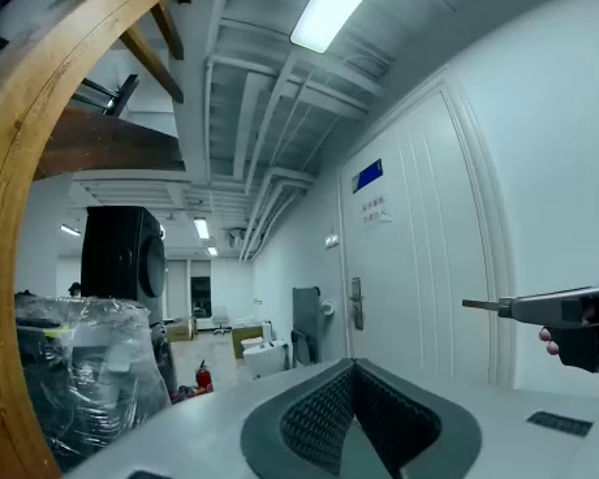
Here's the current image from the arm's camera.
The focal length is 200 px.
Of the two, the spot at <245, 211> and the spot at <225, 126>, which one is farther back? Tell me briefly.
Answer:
It's the spot at <245, 211>.
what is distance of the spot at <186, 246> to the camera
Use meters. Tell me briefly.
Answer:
Its depth is about 4.1 m.
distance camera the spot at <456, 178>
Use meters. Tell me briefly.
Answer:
The camera is 0.6 m from the spot at <456, 178>.
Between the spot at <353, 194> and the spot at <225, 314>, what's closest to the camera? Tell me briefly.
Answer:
Pretty sure it's the spot at <353, 194>.
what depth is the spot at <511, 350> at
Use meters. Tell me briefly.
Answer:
It's 0.3 m away.
